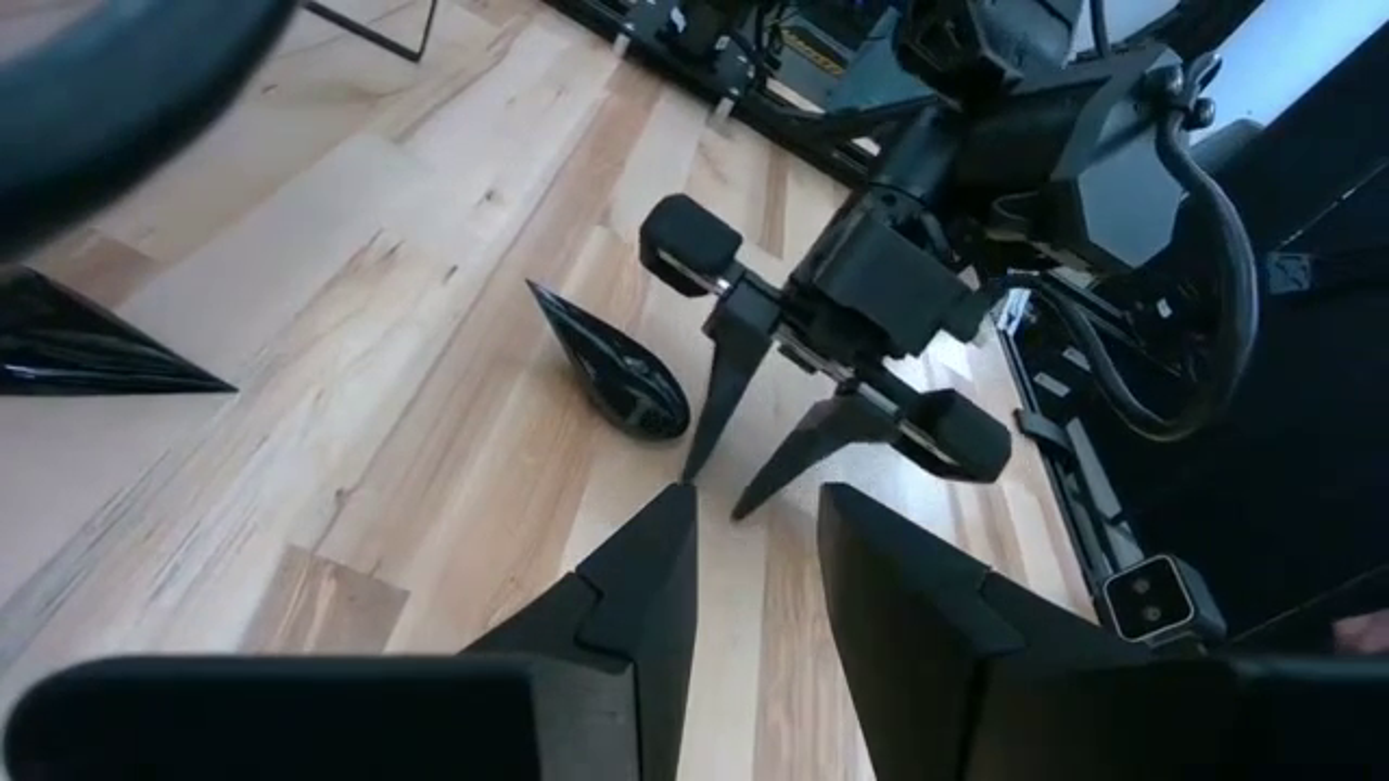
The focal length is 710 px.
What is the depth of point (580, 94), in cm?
53.8
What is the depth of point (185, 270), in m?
0.265
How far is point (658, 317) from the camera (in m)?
0.397
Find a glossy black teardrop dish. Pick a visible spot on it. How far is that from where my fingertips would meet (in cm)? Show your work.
Where the fingertips would meet: pixel (764, 520), depth ≈ 11.0 cm
Glossy black teardrop dish: pixel (615, 369), depth ≈ 31.9 cm
Forward = object depth - fingertip depth = 31.9 - 11.0 = 20.9 cm
Right of the fingertips ≈ -4.8 cm
Down from the fingertips ≈ -3.1 cm
Distance = √(forward² + right² + down²) = √(20.9² + (-4.8)² + (-3.1)²) = 21.7 cm
